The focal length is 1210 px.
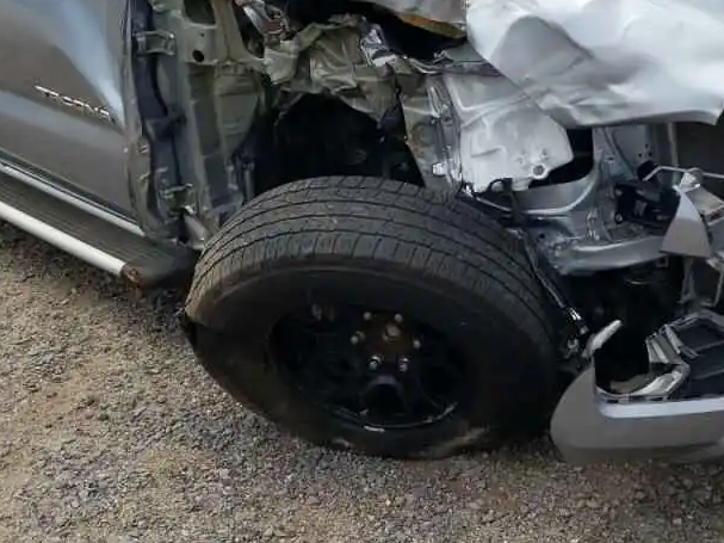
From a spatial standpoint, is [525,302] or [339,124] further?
[339,124]

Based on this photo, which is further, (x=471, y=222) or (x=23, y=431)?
(x=23, y=431)

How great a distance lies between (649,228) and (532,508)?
79 cm

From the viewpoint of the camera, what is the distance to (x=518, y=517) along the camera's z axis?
297cm

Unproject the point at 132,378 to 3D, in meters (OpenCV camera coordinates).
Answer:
(-0.68, 0.32, 3.72)

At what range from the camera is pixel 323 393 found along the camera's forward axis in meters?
3.10

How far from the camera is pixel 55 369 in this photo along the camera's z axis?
380cm

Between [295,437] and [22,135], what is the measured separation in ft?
4.49

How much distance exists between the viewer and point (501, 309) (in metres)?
2.61

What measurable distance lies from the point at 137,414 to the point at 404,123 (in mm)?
1259

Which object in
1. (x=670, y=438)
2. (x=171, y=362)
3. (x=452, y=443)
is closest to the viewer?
(x=670, y=438)

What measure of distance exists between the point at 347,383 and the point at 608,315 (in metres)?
0.68

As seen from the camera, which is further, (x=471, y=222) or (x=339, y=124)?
(x=339, y=124)

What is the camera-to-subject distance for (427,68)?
8.64 feet

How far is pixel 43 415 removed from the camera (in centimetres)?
355

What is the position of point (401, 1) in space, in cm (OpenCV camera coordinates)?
(8, -58, 256)

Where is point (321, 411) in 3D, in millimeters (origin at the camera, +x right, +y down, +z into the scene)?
(-100, 348, 3095)

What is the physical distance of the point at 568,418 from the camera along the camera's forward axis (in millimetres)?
2504

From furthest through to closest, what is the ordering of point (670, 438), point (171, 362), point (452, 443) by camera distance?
point (171, 362) > point (452, 443) > point (670, 438)

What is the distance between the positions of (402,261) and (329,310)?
1.23ft

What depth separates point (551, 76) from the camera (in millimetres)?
2425

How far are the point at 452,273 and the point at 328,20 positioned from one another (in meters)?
0.71

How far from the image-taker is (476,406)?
285cm
